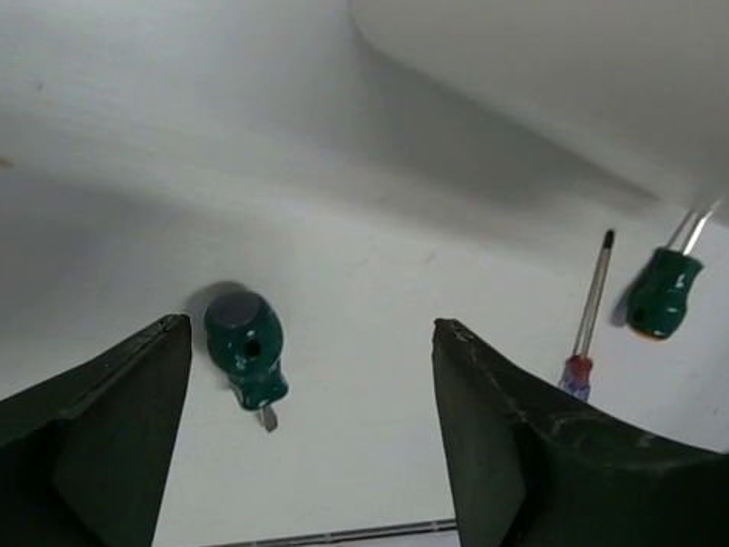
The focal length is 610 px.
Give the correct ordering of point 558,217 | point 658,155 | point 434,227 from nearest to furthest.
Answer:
point 658,155, point 434,227, point 558,217

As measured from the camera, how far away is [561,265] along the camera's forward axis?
374 mm

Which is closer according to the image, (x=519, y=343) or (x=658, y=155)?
(x=658, y=155)

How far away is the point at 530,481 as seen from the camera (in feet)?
0.25

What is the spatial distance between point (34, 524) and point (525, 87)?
0.487 feet

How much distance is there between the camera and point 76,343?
249mm

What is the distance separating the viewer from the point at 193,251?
253mm

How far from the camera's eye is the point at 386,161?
27.7 cm

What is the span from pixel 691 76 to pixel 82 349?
0.24 m

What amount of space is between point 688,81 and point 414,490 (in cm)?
35.2

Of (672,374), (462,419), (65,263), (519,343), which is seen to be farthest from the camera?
(672,374)

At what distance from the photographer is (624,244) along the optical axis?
1.292 feet

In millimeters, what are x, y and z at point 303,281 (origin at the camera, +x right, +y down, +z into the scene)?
(-29, 4, 289)

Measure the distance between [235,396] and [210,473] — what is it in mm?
52

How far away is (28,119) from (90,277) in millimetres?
66

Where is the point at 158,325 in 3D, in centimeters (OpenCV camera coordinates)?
(-4.7, 1.2, 13.7)

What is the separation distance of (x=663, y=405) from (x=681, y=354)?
0.192ft

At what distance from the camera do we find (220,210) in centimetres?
25.0

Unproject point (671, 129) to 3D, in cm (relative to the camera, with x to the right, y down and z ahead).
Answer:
(6.5, -3.1, 13.1)

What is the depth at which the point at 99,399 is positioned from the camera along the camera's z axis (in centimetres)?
9.2

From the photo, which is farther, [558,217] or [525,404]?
[558,217]

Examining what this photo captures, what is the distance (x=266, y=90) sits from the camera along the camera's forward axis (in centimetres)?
23.4

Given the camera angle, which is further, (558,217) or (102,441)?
(558,217)
